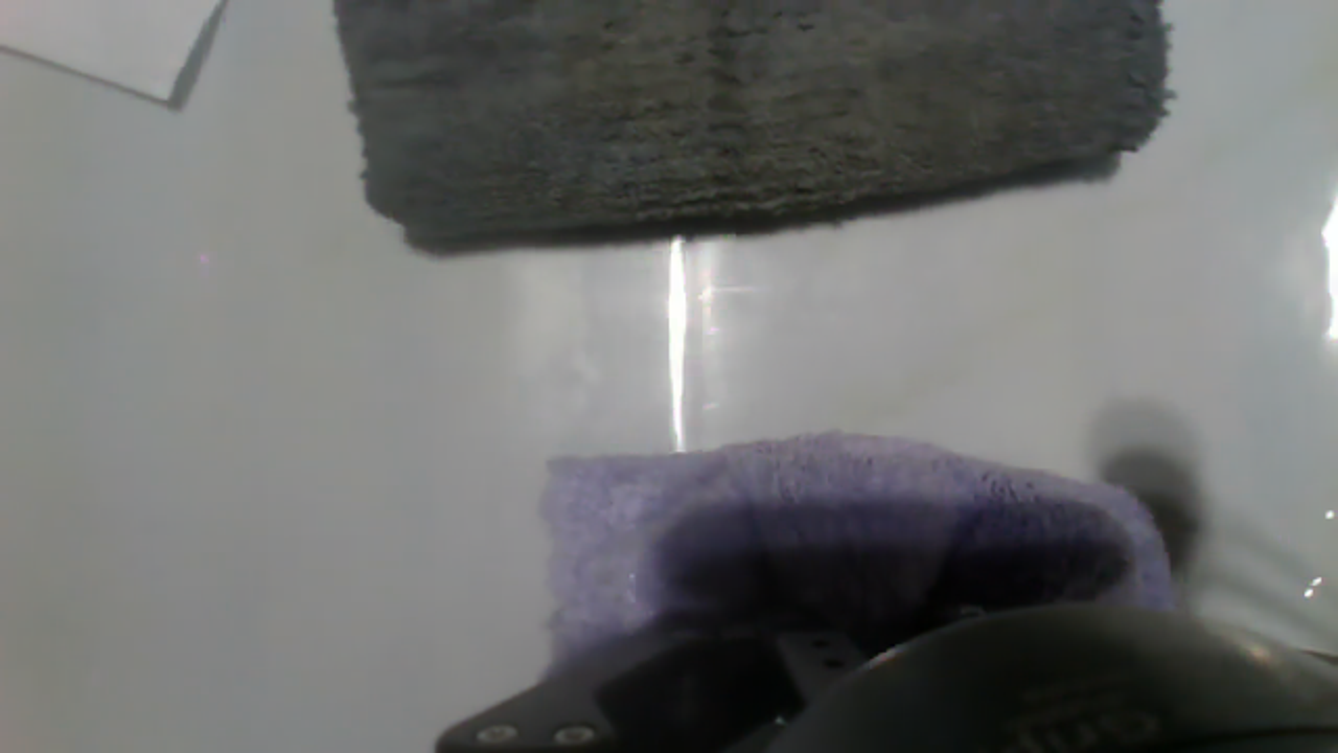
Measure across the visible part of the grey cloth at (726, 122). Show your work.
True size: about 18.6 cm
Edge pixels: (360, 122), (1157, 122)
Apparent size = 1157 - 360 = 797 px
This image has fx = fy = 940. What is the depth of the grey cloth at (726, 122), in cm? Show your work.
Depth = focal length * true size / apparent size = 940 * 18.6 / 797 = 21.9 cm
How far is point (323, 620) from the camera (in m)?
0.25
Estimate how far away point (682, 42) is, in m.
0.22
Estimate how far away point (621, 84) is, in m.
0.22
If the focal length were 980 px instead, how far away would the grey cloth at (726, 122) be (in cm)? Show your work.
Depth = focal length * true size / apparent size = 980 * 18.6 / 797 = 22.9 cm
